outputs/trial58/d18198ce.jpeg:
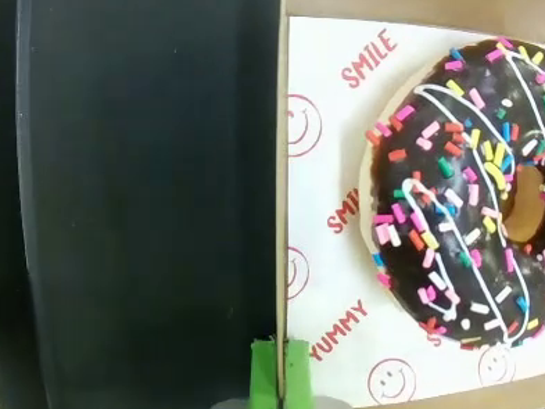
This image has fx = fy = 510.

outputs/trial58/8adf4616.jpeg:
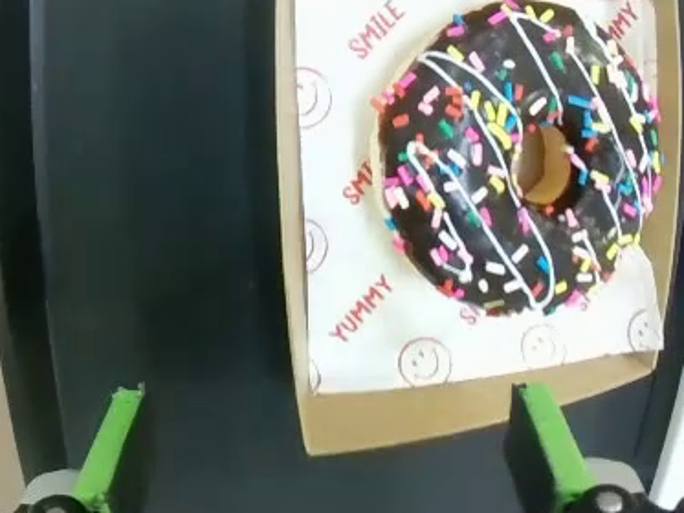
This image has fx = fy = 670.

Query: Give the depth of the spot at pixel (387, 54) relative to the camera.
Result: 184 mm
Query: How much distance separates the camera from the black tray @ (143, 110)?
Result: 179 mm
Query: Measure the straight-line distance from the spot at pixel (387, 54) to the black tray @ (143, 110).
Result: 71 mm
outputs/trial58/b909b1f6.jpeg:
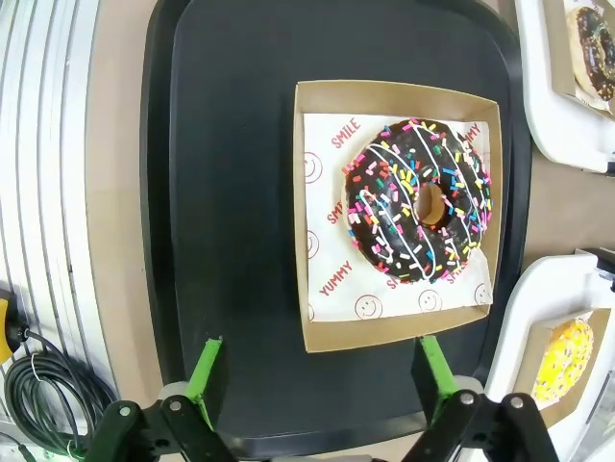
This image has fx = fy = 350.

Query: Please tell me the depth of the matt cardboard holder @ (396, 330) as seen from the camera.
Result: 206 mm
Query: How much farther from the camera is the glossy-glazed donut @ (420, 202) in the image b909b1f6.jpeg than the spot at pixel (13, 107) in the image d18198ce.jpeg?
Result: 66 mm
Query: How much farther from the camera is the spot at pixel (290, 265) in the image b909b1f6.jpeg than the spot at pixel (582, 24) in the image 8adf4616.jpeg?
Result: 28 mm
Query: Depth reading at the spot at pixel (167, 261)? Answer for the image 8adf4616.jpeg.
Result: 192 mm
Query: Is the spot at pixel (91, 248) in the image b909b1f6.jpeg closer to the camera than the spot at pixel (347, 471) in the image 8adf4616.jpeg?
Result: Yes
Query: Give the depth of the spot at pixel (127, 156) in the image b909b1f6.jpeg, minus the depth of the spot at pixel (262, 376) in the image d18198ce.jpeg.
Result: 61 mm
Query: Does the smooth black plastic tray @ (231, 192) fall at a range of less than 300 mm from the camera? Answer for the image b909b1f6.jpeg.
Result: Yes
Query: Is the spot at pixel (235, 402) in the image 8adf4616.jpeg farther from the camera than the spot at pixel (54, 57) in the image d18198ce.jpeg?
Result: Yes
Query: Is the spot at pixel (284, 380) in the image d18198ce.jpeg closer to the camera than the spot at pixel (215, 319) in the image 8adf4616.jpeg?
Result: Yes
